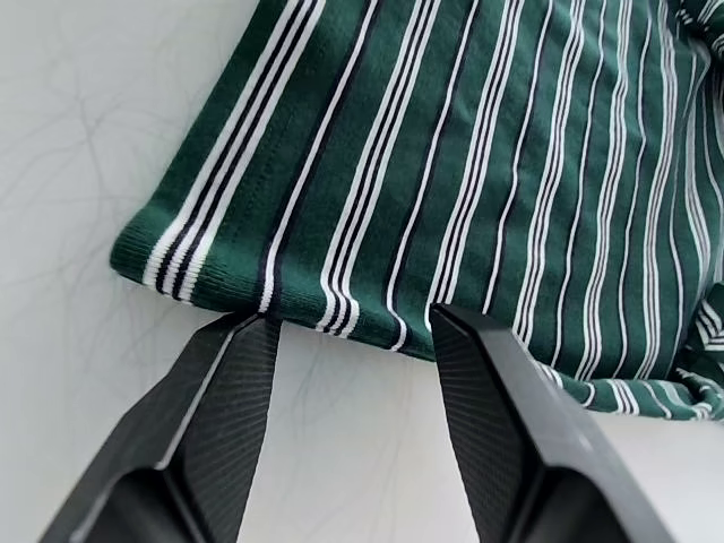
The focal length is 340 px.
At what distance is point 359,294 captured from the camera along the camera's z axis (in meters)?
0.106

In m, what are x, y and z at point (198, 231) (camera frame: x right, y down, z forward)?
(-0.040, -0.015, 0.085)

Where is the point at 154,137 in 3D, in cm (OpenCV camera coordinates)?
(-5.4, -4.0, 9.0)

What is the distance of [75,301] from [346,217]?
73 millimetres

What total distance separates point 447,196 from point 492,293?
40 millimetres

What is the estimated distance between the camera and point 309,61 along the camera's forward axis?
0.104m

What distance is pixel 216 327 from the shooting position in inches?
3.08

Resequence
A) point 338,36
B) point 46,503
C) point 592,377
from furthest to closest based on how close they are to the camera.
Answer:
point 592,377 → point 338,36 → point 46,503

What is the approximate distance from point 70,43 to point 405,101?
97 mm

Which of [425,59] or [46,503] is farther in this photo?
[425,59]

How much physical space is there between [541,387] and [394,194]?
77mm

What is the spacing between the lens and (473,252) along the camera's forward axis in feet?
0.421

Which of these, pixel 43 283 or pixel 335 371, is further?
pixel 335 371

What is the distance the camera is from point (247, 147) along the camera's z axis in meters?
0.095

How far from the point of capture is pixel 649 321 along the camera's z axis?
173mm

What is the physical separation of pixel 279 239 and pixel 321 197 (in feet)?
0.063

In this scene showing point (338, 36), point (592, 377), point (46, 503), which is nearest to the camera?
point (46, 503)

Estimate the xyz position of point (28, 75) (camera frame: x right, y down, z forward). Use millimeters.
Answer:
(-84, -55, 85)

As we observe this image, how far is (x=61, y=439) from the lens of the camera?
0.080 m

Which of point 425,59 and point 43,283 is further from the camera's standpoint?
point 425,59

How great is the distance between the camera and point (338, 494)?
0.366 ft

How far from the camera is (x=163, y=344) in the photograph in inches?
3.36

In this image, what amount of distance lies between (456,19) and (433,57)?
0.87 inches
